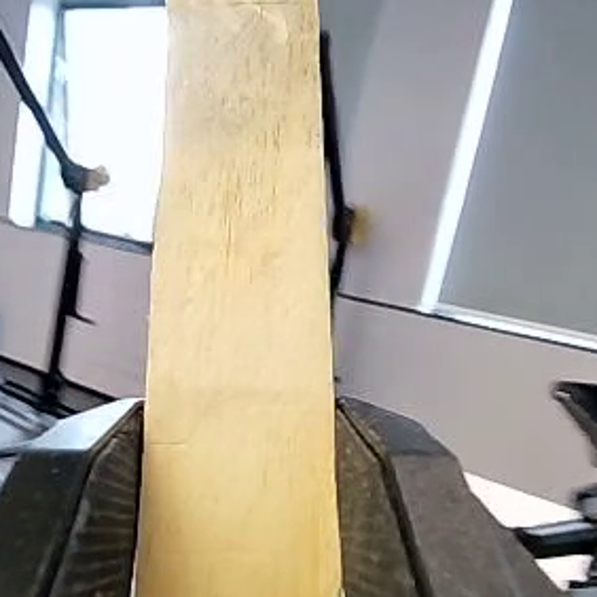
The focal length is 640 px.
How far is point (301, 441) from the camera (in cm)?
9.6
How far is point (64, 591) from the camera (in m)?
0.062
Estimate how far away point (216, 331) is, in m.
0.103
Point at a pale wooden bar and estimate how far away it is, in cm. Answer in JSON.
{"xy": [242, 170], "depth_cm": 11.3}
